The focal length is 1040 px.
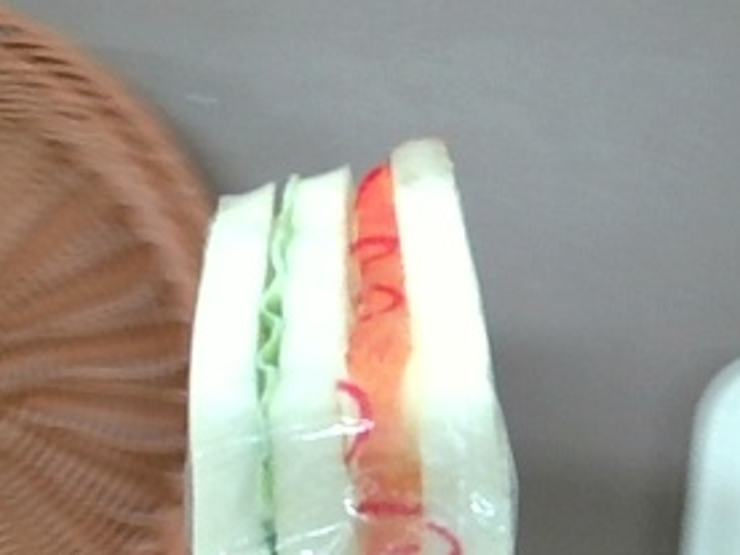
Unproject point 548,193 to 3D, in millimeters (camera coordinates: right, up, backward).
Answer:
(70, 32, -410)

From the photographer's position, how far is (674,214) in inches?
15.92

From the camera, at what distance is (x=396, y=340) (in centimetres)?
16.6

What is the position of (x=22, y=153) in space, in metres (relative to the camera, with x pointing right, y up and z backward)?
(-0.133, 0.046, -0.419)

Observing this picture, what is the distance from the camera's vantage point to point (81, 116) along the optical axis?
1.256 feet

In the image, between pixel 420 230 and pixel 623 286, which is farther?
pixel 623 286

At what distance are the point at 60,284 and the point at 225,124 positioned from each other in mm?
90

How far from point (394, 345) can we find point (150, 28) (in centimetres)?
29.8

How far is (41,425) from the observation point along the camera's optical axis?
1.373ft

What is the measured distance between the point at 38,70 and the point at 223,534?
25.8 cm

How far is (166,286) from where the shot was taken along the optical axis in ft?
1.34

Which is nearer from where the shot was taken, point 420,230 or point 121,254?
point 420,230

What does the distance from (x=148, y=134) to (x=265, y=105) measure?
6.9 centimetres

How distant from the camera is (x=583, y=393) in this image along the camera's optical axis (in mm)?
408

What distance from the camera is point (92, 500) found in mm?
416

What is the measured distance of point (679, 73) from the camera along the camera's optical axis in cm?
40.5

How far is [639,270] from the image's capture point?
1.331 ft

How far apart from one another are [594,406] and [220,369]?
0.874 ft

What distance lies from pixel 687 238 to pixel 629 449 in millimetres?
86

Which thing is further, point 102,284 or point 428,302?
point 102,284

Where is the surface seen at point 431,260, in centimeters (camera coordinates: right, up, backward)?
(1.0, 0.3, -17.6)
